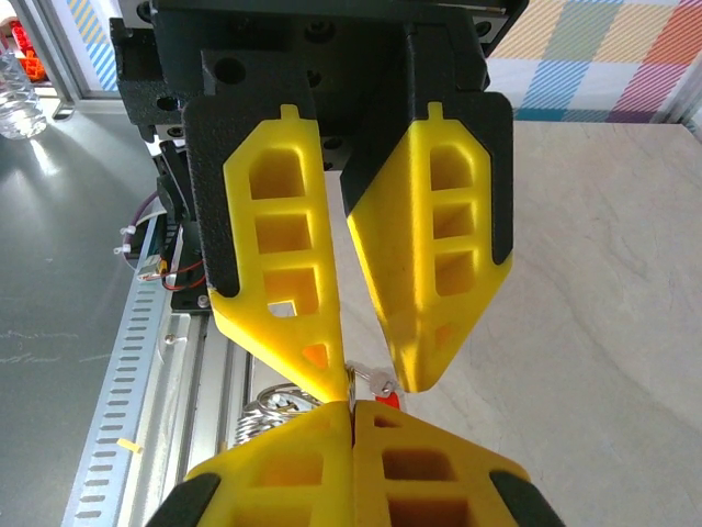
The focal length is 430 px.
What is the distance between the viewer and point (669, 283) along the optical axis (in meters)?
0.517

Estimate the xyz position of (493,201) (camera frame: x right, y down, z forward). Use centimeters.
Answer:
(3.5, -1.5, 10.2)

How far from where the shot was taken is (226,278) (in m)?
0.084

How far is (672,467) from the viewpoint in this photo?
0.386m

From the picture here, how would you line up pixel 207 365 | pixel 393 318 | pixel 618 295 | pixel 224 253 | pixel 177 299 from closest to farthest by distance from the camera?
pixel 224 253
pixel 393 318
pixel 207 365
pixel 177 299
pixel 618 295

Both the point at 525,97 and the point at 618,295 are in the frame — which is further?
the point at 525,97

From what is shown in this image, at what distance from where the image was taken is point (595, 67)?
27.72 inches

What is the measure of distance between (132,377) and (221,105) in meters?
0.391

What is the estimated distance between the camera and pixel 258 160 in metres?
0.086

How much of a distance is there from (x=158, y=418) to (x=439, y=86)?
38.5 centimetres

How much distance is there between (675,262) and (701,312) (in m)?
0.073

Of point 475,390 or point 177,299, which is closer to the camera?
point 475,390

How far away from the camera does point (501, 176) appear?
4.08 inches

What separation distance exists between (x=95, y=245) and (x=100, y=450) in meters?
0.236

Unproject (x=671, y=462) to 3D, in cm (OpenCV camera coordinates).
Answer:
(29.6, 18.0, 38.8)

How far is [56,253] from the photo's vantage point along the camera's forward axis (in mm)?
483

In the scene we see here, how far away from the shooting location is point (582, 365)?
17.43 inches
